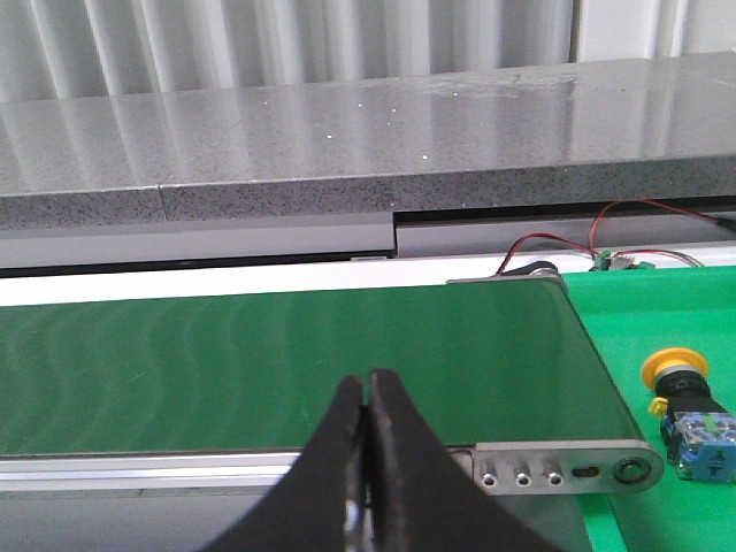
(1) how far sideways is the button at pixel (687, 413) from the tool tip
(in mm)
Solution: Approximately 174 mm to the right.
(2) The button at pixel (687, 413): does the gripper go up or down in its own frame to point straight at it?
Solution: It's down in the gripper's frame.
